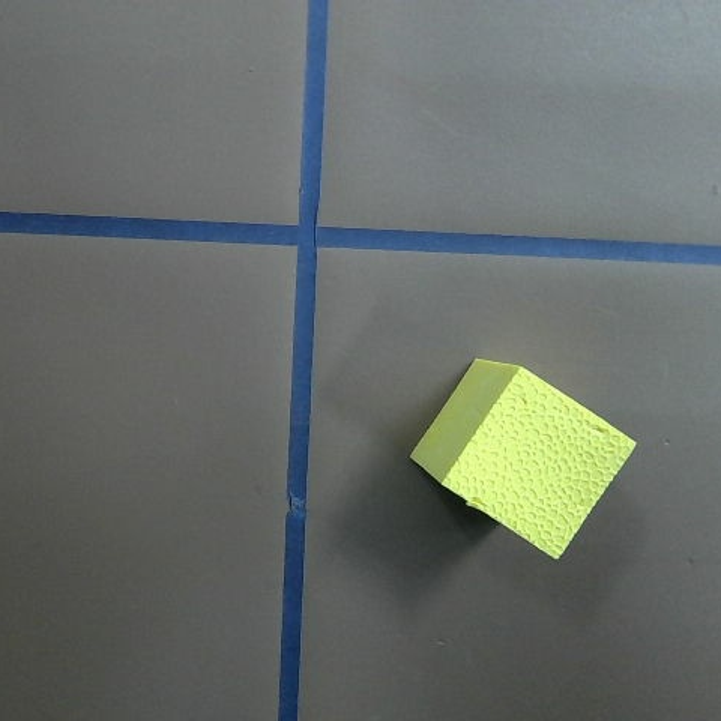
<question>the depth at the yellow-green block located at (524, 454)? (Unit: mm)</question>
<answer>293 mm</answer>
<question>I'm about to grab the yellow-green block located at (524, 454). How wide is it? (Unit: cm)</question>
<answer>7.9 cm</answer>
